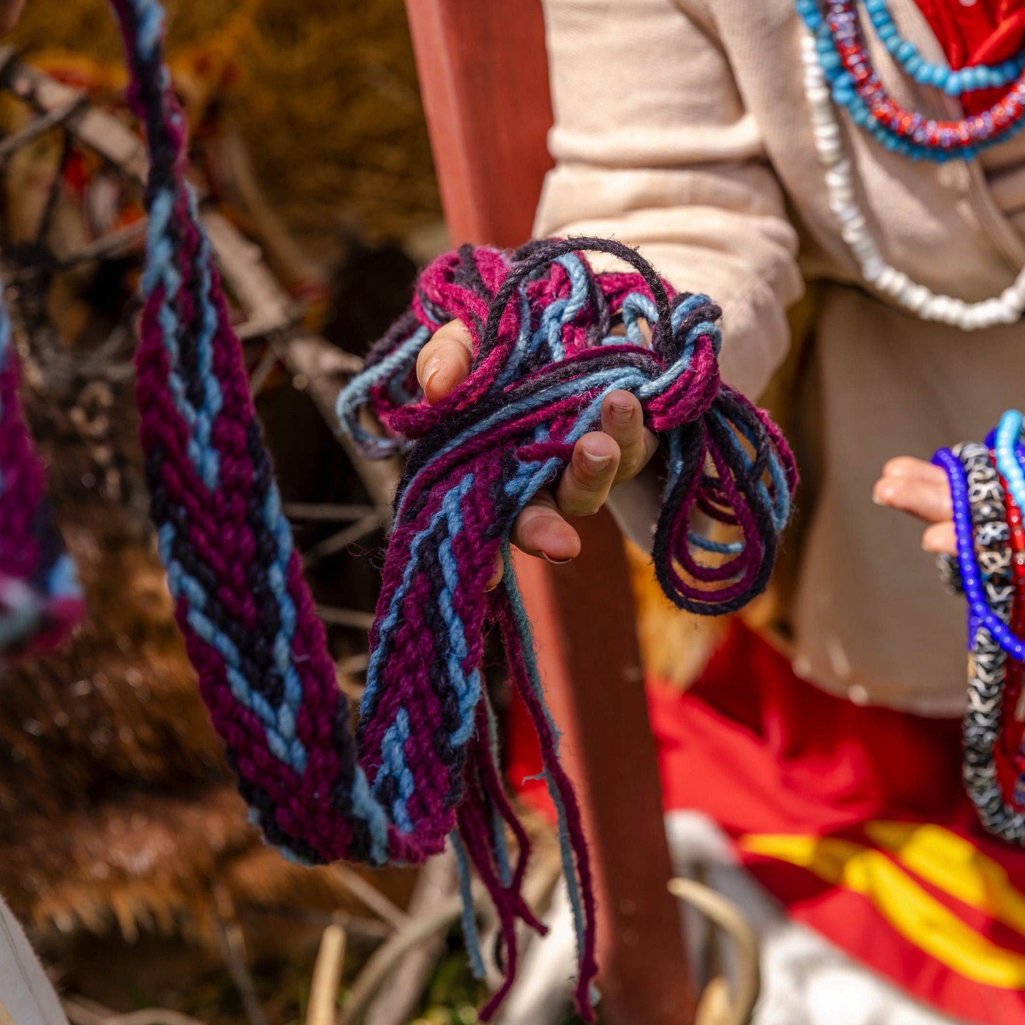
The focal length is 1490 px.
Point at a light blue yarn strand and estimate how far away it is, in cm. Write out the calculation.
Pixel: (554, 731)
Edges: (505, 543), (582, 949)
Size in the image = √((582 - 505)² + (949 - 543)²) = 413 px
Physical size ≈ 15.5 cm
Distance = focal length × physical size / size in the image = 1490 × 15.5 / 413 = 55.9 cm
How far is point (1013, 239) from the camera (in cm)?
70.7
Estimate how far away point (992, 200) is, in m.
0.702
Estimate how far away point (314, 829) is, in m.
0.494
